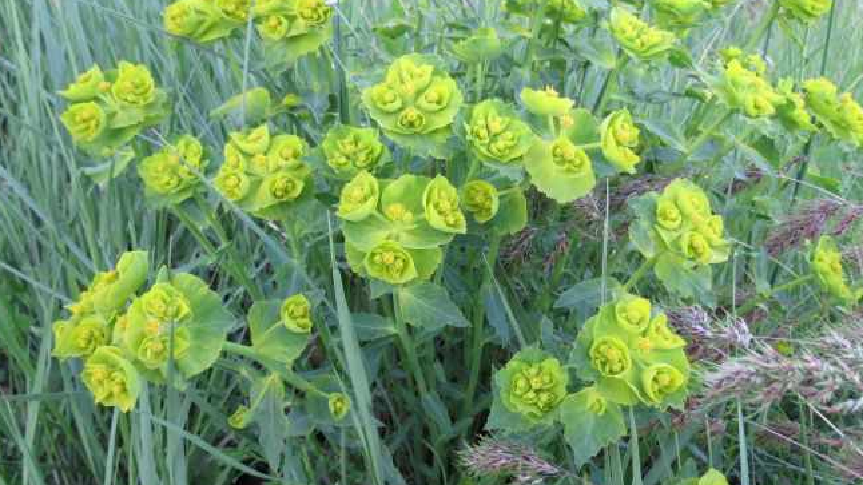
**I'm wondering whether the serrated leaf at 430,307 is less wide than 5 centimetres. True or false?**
True

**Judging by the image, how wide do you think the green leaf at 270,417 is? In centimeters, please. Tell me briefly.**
Somewhere near 1.6 centimetres.

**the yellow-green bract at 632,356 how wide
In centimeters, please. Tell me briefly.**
5.4 centimetres wide.

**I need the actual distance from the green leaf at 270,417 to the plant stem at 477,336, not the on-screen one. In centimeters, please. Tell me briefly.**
It comes to 11.4 centimetres.

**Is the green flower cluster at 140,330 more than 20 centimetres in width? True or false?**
False

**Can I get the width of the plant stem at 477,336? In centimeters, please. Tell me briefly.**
Something like 0.5 centimetres.

